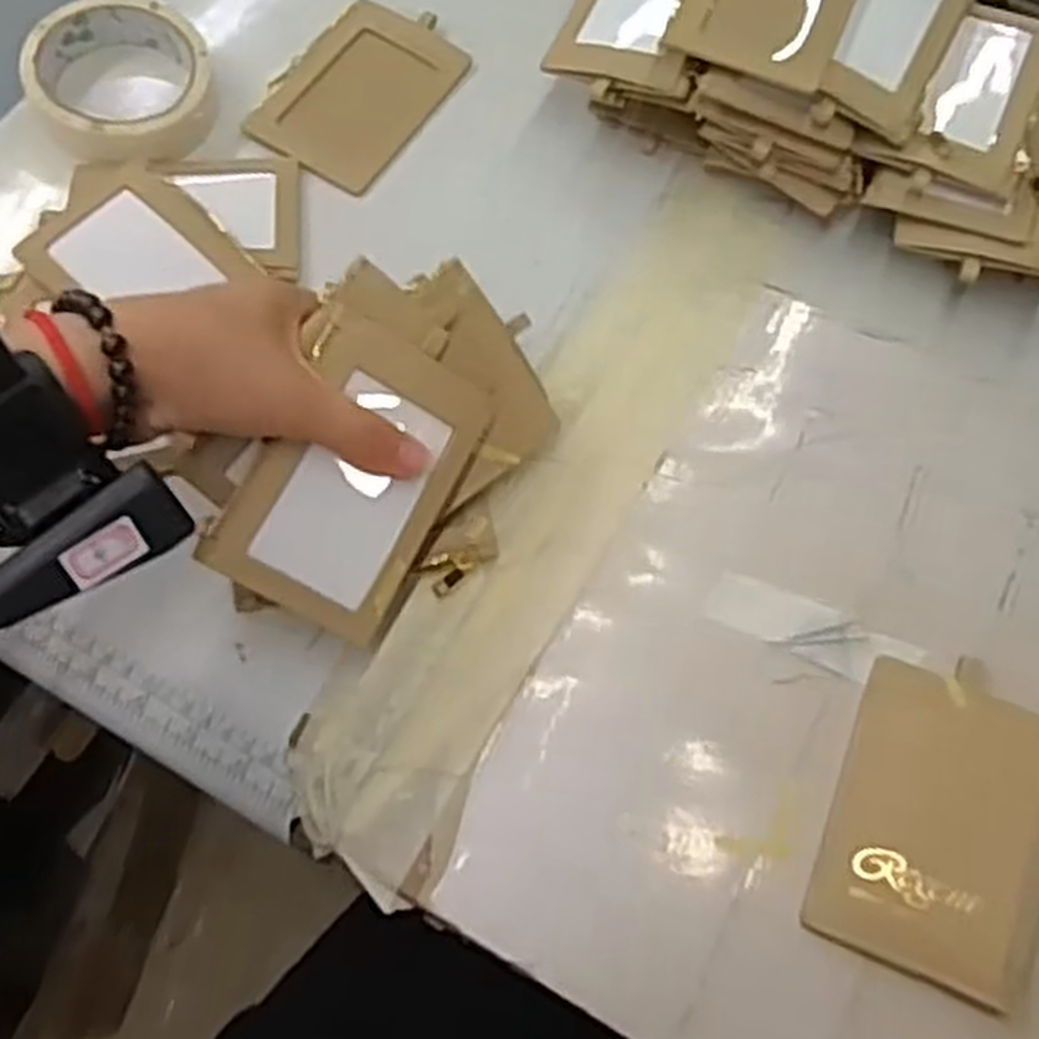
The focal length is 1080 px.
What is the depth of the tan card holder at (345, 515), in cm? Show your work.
Edge pixels: (421, 352), (274, 608)
Physical span ≈ 11.4 cm
Apparent span = √((421 − 274)² + (608 − 352)²) = 295 px
Distance from the camera = focal length × physical span ÷ apparent span = 1080 × 11.4 ÷ 295 = 41.7 cm
